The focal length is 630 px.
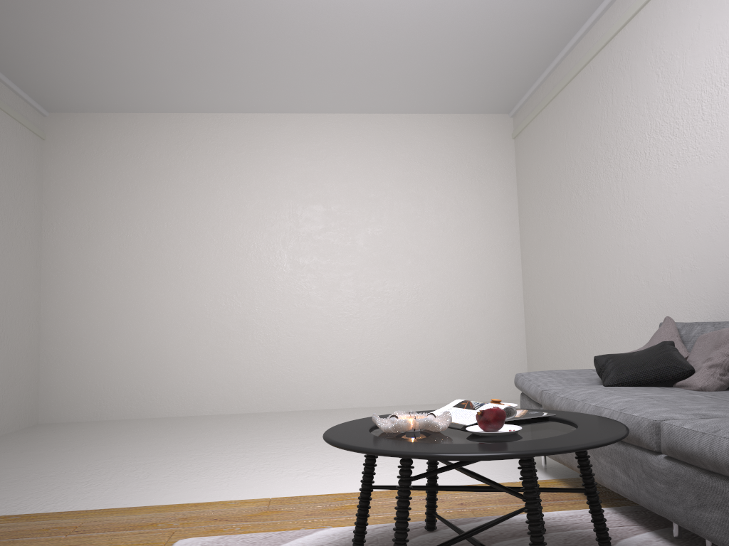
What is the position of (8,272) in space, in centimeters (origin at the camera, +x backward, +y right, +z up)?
(-578, -349, 1)

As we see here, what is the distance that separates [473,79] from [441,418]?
4.85 m

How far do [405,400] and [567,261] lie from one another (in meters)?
2.29

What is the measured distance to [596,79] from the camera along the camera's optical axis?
5060mm

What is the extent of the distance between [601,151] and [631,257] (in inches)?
37.5

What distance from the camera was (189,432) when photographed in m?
5.29

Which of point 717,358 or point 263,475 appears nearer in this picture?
point 717,358

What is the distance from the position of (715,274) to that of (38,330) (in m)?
6.08

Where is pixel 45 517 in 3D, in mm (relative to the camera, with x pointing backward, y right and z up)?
(-2757, -1505, -1069)

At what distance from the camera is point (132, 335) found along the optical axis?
649cm

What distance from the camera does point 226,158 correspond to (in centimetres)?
679

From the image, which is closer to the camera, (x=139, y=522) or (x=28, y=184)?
(x=139, y=522)

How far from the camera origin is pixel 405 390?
6.75m

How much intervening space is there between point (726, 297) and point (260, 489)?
272cm

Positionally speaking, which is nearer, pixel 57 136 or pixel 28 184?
pixel 28 184

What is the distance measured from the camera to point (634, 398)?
99.6 inches

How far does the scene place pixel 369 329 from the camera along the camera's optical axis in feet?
22.2

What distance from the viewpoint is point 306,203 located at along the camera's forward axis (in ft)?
22.4

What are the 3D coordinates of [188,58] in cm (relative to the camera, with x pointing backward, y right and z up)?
(-549, -175, 187)

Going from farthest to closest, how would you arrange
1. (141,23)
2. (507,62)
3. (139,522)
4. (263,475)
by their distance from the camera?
(507,62)
(141,23)
(263,475)
(139,522)

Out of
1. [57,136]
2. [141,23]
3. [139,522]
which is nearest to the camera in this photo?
[139,522]

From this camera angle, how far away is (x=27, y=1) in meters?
4.49

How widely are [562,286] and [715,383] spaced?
319 centimetres
